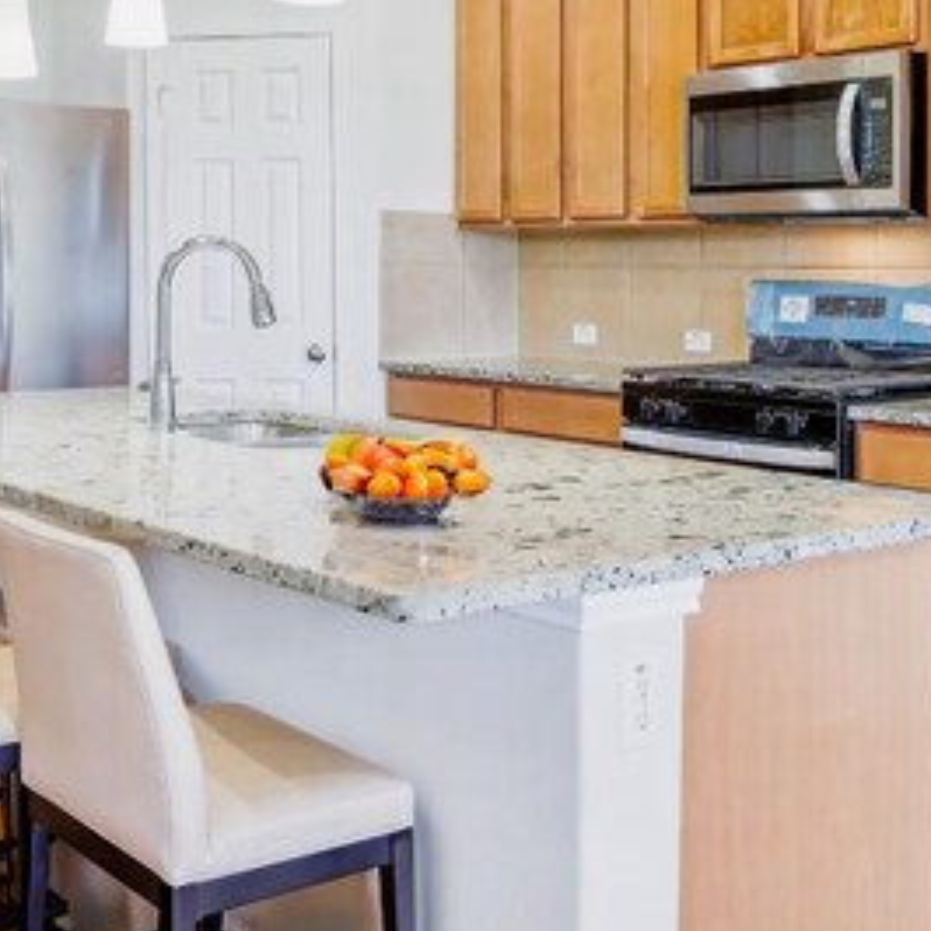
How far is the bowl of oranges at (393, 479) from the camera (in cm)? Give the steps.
Opposite edges: (317, 471), (492, 483)
Actual size ≈ 23.2 cm
Size in pixels = sqrt((492 - 317)^2 + (483 - 471)^2) = 175 px
Focal length ≈ 1600 px
Distance from the camera = focal length * actual size / size in pixels = 1600 * 23.2 / 175 = 212.1 cm
